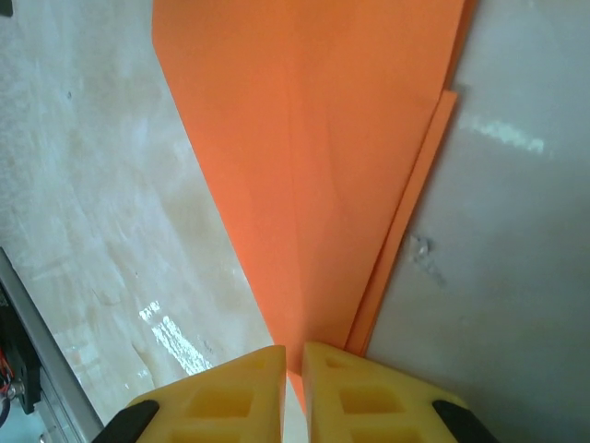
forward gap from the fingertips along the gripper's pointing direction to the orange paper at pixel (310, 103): 1.5 centimeters
